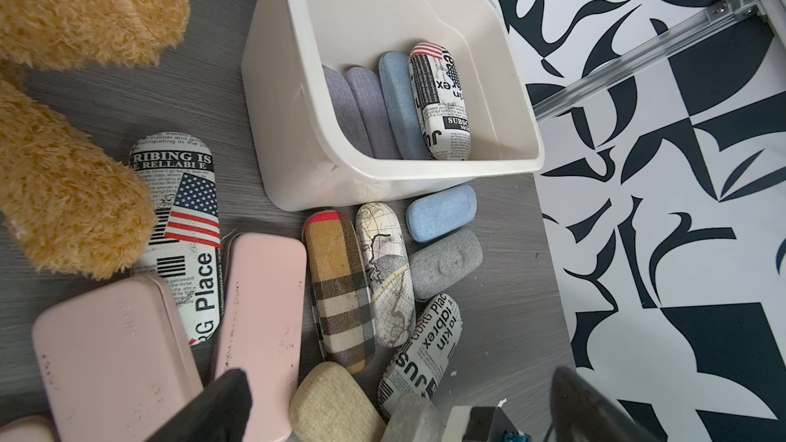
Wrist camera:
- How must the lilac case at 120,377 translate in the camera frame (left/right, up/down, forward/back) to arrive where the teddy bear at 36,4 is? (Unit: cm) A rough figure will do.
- left by 2 centimetres; up by 20 centimetres; back by 3 centimetres
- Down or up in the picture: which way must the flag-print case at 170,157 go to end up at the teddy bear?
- up
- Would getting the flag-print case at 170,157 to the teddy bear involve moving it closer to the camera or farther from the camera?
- closer
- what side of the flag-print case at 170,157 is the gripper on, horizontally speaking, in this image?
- right
